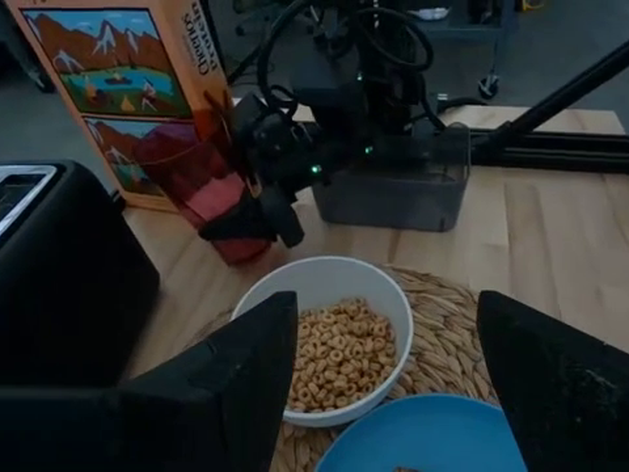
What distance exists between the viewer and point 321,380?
34.4 centimetres

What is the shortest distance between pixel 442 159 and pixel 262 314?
530mm

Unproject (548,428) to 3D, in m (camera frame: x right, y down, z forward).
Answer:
(0.042, 0.035, 0.072)

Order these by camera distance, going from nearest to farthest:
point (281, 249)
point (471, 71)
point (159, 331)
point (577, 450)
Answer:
1. point (577, 450)
2. point (159, 331)
3. point (281, 249)
4. point (471, 71)

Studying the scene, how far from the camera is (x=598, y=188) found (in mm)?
545

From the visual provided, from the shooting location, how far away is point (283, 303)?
0.317 feet

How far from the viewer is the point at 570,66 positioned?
2596 mm

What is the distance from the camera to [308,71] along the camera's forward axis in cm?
37.5

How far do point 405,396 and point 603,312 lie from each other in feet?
0.752

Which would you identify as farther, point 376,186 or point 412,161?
point 412,161

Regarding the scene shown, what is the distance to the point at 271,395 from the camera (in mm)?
84

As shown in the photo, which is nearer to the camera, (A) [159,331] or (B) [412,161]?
(A) [159,331]

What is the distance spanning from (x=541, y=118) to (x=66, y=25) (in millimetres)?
565

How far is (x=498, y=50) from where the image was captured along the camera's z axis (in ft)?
8.075

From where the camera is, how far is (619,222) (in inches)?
19.41

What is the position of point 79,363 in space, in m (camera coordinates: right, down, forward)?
(-0.194, 0.106, 0.370)

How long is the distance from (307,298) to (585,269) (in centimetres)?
31.4

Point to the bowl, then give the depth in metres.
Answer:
(330, 281), 0.409 metres
